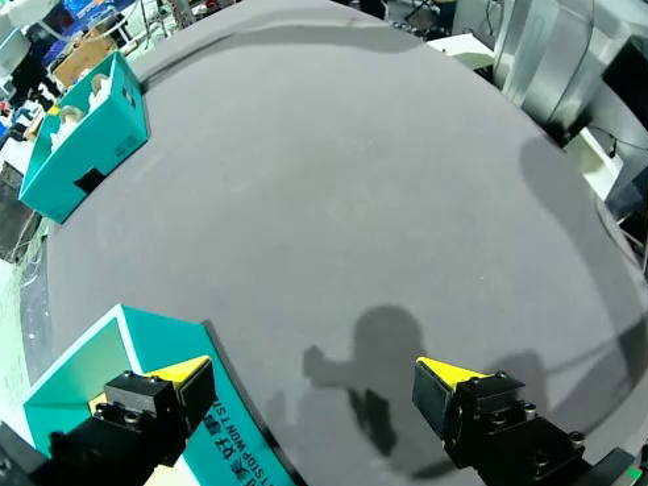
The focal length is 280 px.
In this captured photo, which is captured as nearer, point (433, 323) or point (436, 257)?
point (433, 323)

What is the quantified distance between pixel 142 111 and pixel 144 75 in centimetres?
25.5

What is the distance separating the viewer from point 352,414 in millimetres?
251

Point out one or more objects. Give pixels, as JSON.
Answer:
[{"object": "shoebox", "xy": [87, 145]}]

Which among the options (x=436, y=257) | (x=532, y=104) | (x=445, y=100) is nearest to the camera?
(x=436, y=257)

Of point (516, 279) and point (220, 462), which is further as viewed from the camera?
point (516, 279)

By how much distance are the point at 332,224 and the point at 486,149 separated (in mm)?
261

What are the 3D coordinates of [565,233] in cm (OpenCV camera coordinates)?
(34.3, -2.1, 28.6)

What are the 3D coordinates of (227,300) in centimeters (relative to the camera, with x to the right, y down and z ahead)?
(-11.5, 6.8, 31.3)

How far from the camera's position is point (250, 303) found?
30.8cm

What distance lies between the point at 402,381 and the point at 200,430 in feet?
0.66

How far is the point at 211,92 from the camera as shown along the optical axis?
0.47m

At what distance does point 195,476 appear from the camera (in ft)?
0.41

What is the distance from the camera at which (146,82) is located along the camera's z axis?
1.861 ft

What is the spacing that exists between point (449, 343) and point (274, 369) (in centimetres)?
19.3

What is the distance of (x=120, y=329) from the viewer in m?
0.17

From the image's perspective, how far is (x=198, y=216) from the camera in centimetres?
36.2

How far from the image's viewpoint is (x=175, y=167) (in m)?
0.41
